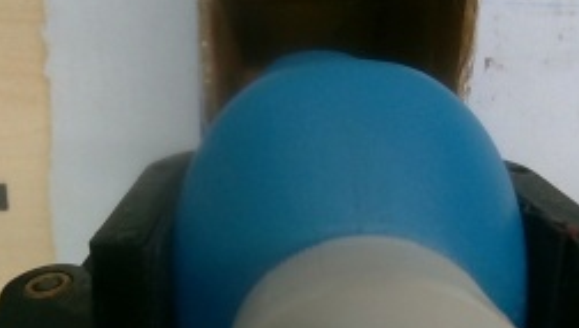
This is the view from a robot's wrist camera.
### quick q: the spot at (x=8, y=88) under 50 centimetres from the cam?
Yes

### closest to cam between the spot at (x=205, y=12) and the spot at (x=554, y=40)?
spot at (x=205, y=12)

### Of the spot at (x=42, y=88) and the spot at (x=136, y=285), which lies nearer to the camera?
spot at (x=136, y=285)

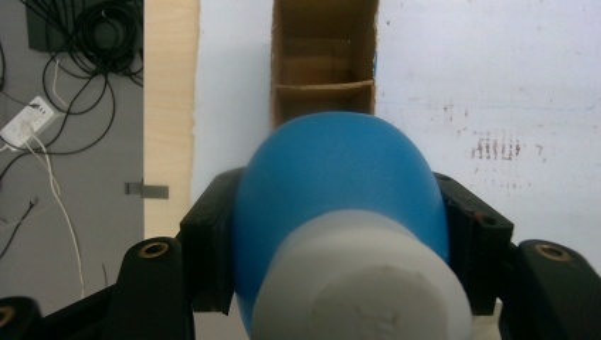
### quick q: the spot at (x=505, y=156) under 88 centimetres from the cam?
Yes

